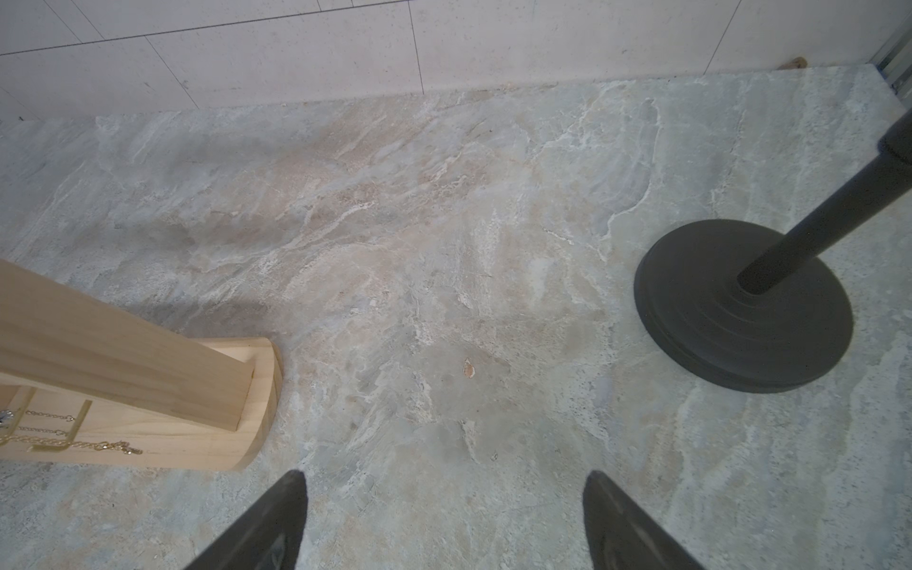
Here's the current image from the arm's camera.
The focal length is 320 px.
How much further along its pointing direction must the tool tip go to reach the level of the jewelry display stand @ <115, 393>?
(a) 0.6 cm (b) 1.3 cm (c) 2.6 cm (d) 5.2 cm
d
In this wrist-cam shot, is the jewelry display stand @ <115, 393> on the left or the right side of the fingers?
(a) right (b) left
b
